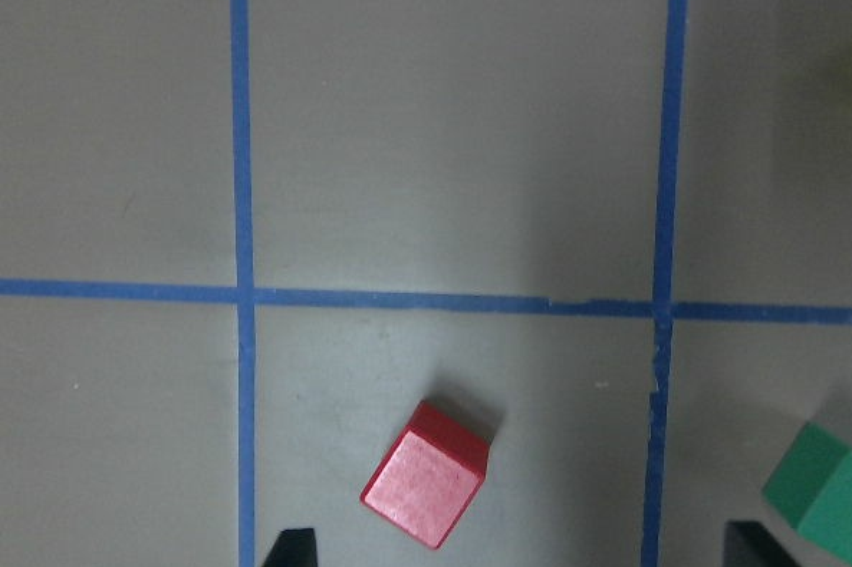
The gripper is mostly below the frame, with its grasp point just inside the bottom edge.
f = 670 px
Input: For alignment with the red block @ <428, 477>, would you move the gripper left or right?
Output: Left
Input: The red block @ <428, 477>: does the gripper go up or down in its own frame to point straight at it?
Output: Down
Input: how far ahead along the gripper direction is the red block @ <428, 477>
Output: 0.173 m
